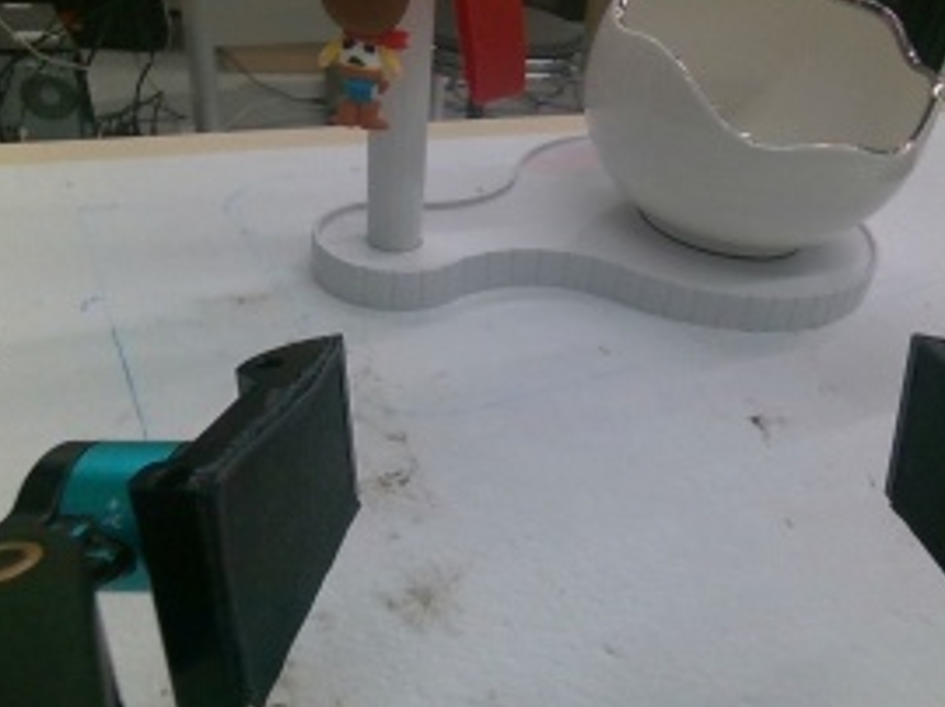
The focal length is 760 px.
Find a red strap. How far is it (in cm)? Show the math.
Pixel: (488, 15)
Opposite edges: (461, 30), (523, 23)
Apparent size = √((523 − 461)² + (30 − 23)²) = 62 px
Real size ≈ 1.9 cm
Depth = focal length × real size / apparent size = 760 × 1.9 / 62 = 23.3 cm
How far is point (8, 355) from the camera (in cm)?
21.5
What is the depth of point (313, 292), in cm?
26.5
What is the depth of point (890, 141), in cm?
30.0
